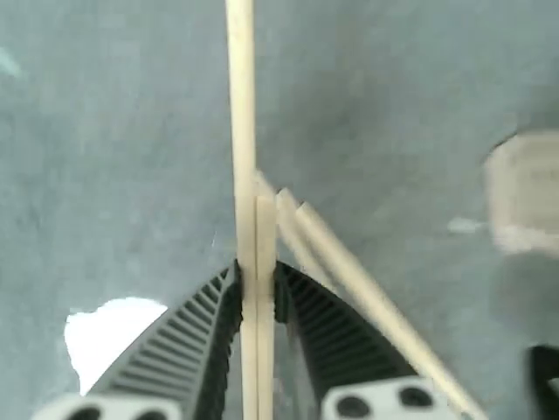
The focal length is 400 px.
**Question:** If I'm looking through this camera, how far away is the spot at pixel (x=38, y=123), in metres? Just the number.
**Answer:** 0.227

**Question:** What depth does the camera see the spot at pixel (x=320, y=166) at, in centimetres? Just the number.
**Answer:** 23.2

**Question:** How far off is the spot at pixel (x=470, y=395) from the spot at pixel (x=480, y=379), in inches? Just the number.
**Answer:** 0.6

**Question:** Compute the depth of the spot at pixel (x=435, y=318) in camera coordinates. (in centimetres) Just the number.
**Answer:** 25.9

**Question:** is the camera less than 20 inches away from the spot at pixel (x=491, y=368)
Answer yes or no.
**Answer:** Yes

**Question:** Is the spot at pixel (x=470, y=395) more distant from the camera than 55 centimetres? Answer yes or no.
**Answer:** No

